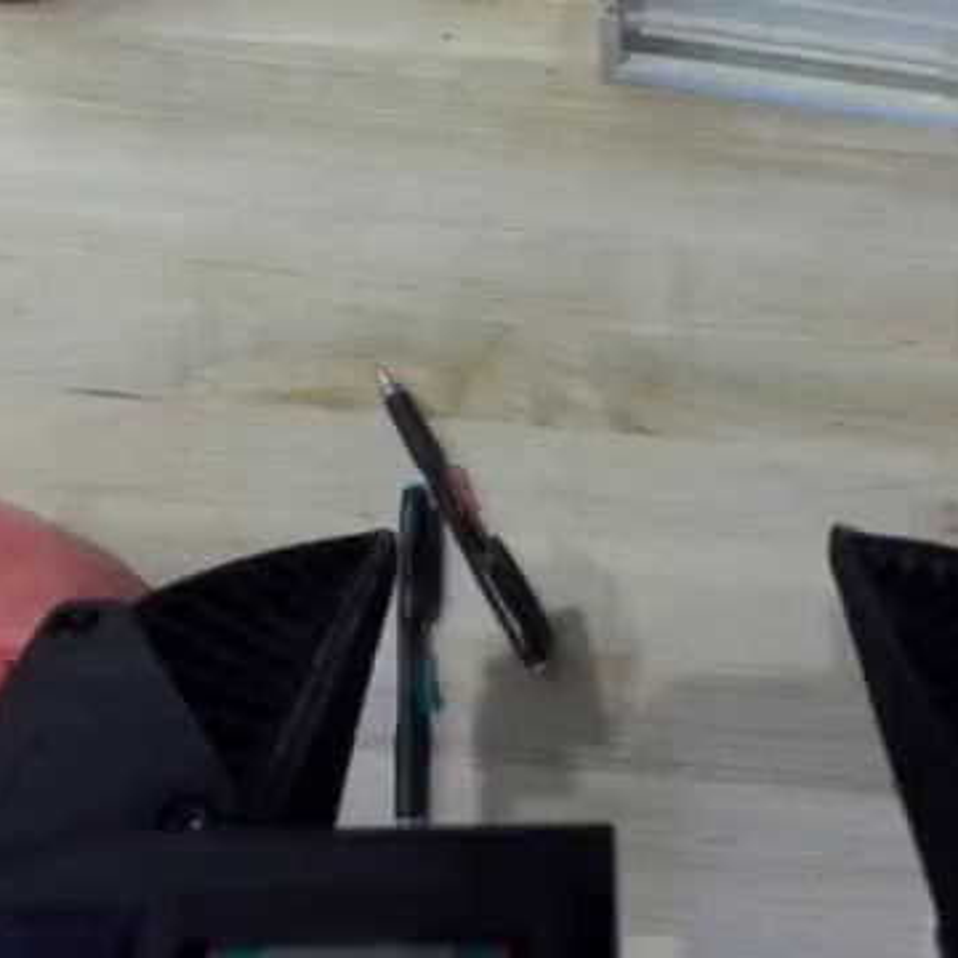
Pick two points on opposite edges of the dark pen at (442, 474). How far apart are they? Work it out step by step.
Real span: about 14.3 cm
Edge pixels: (385, 371), (547, 664)
Span in the image = sqrt((547 - 385)^2 + (664 - 371)^2) = 335 px
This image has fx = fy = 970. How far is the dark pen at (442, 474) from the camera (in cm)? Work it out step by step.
Distance = focal length * real span / span in the image = 970 * 14.3 / 335 = 41.4 cm
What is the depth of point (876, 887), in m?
0.358
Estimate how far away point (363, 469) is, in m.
0.404
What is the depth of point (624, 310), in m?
0.424
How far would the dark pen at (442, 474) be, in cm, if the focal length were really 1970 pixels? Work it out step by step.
Distance = focal length * real span / span in the image = 1970 * 14.3 / 335 = 84.1 cm
